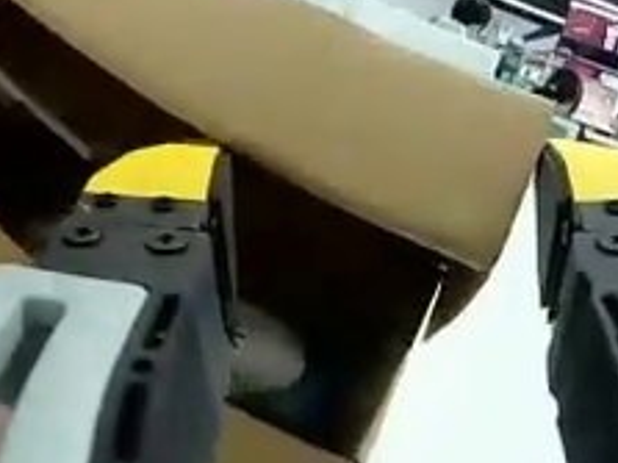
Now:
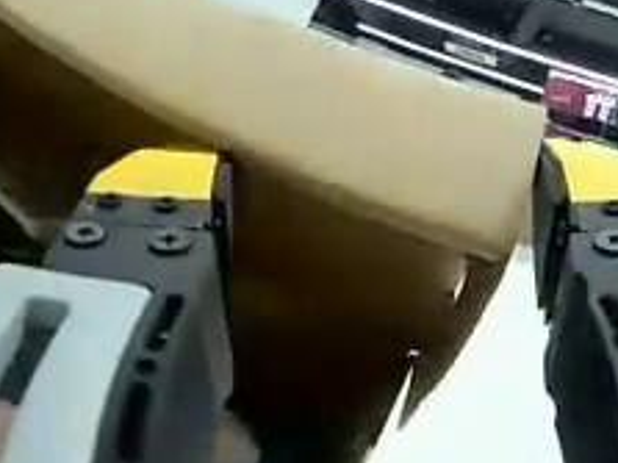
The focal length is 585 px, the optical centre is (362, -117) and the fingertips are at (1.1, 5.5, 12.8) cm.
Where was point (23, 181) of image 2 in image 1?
[72, 118]
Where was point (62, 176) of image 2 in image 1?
[108, 114]
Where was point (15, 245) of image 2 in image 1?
[71, 167]
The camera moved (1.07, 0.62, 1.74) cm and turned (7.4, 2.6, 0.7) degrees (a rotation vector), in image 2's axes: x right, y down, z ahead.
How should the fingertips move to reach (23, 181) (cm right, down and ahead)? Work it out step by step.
Match in image 1: (72, 118)
Lens distortion: too large to triangulate
Estimated depth ≈ 21.5 cm
Right of the camera ≈ -16.1 cm
Down from the camera ≈ 14.1 cm
Offset = (right, down, depth) - fingertips = (-16.1, 14.1, 21.5) - (1.1, 5.5, 12.8) = (-17.2, 8.6, 8.7) cm
If I closed now, would that point be between the fingertips? no
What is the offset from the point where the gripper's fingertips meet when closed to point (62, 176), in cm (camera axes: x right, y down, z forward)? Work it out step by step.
Match in image 1: (108, 114)
Lens distortion: too large to triangulate
Estimated depth ≈ 21.9 cm
Right of the camera ≈ -13.9 cm
Down from the camera ≈ 13.5 cm
Offset = (right, down, depth) - fingertips = (-13.9, 13.5, 21.9) - (1.1, 5.5, 12.8) = (-15.0, 8.0, 9.1) cm
If I closed now, would that point be between the fingertips? no
